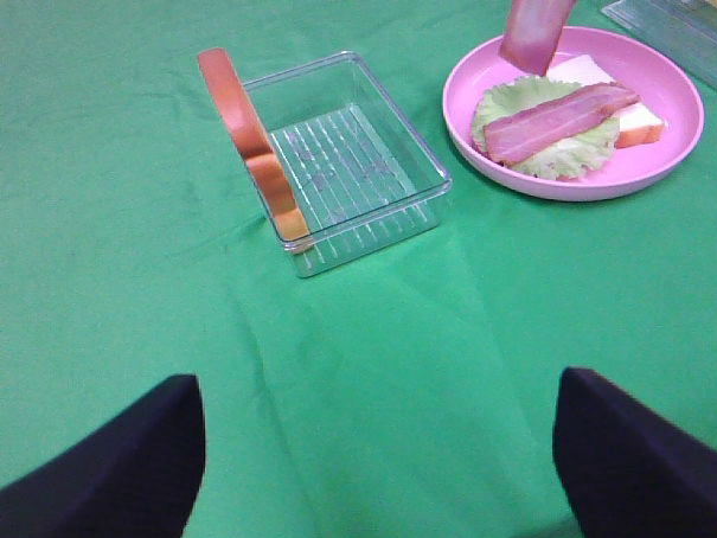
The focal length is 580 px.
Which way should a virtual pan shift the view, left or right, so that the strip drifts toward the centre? right
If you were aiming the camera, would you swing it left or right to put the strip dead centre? right
